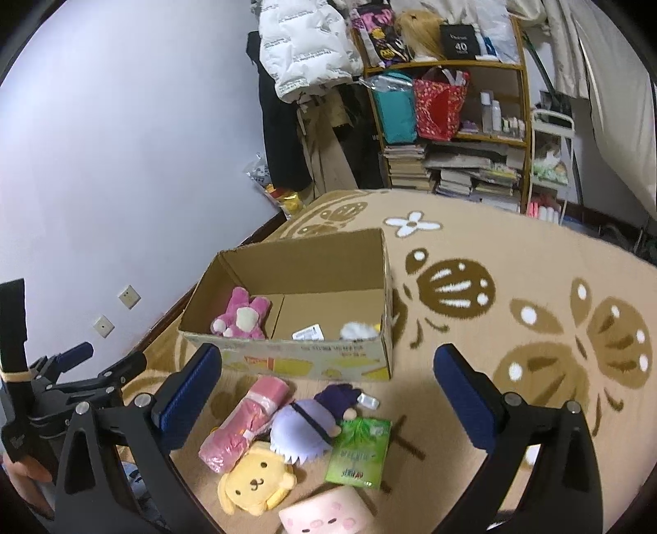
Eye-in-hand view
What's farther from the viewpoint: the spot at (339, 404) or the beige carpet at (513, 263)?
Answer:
The beige carpet at (513, 263).
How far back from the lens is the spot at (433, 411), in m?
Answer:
~0.226 meters.
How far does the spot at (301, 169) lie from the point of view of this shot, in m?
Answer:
~1.122 meters.
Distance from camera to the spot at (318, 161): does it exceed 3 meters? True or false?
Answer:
False.
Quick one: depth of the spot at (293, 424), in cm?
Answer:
~21.1 centimeters.
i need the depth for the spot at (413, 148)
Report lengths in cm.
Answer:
~97.8 centimeters.
